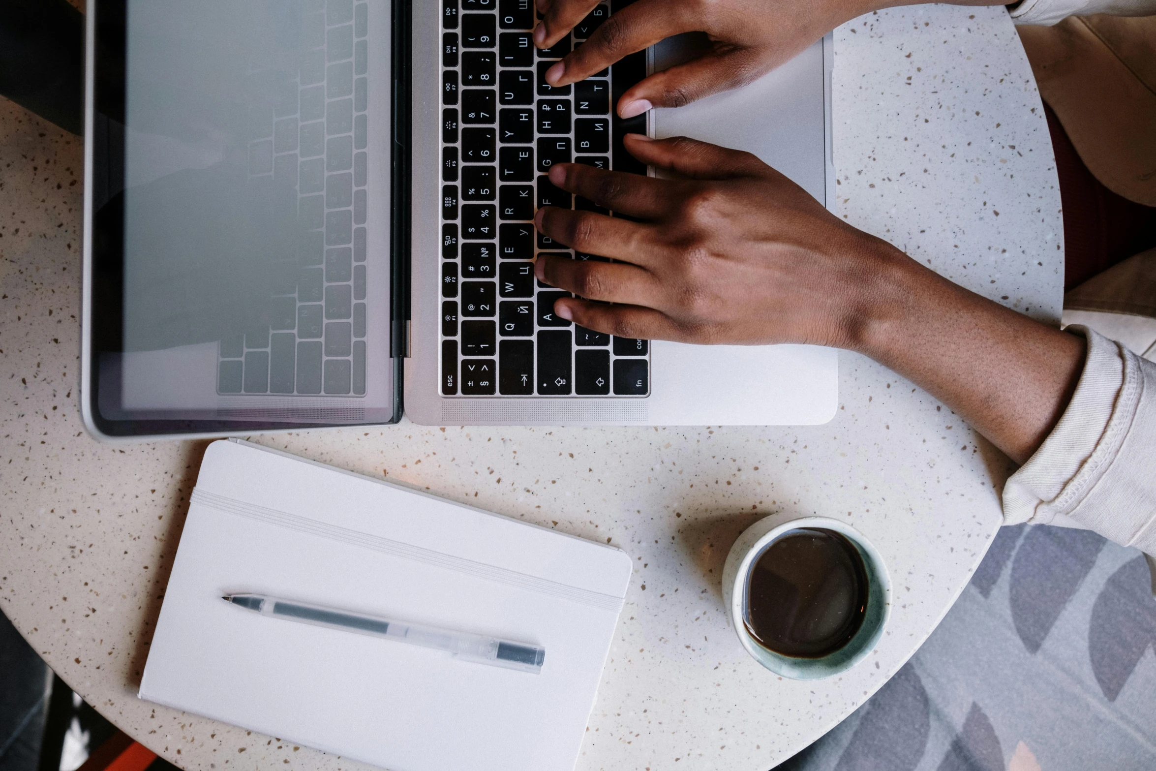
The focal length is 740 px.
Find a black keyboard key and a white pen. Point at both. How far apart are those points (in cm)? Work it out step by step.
Black keyboard key: pixel (629, 125), depth ≈ 35.9 cm
White pen: pixel (399, 631), depth ≈ 36.2 cm
Difference in the image plane ≈ 27.1 cm
Depth difference = 36.2 - 35.9 = 0.3 cm
Total distance = √(difference in the image plane² + depth difference²) = √(27.1² + 0.3²) = 27.1 cm
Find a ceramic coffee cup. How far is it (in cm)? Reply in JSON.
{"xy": [739, 597], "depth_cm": 34.0}
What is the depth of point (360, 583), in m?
0.368
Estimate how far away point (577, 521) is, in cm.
38.2
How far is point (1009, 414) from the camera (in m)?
0.352
